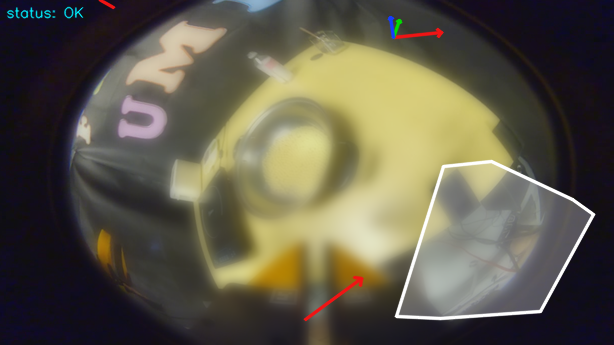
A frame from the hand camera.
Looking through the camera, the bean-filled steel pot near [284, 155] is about 0.375 m away.
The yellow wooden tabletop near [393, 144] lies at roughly 0.245 m from the camera.
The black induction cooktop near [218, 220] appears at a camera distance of 0.425 m.
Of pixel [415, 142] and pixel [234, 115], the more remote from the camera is pixel [234, 115].
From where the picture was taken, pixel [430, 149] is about 0.204 m away.
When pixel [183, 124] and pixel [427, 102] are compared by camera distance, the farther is pixel [183, 124].
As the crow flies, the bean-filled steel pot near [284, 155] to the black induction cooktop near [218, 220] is 0.310 m.
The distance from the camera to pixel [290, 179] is 0.349 m.
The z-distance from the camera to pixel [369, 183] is 0.255 m.
